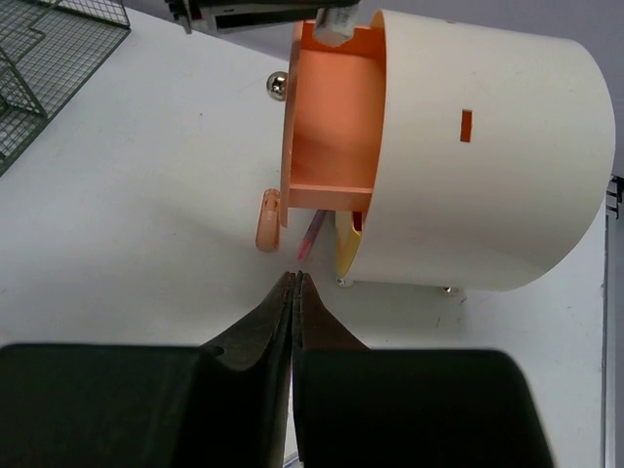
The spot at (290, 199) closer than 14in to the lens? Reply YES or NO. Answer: YES
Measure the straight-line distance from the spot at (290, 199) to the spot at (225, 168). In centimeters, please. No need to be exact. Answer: ~28cm
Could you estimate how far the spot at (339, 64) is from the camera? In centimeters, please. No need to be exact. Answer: 36cm, roughly.
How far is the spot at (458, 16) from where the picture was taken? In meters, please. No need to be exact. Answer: About 0.49m from the camera.
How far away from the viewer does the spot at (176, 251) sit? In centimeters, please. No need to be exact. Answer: It's roughly 45cm from the lens.
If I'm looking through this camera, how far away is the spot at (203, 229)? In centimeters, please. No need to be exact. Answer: 47cm or so.
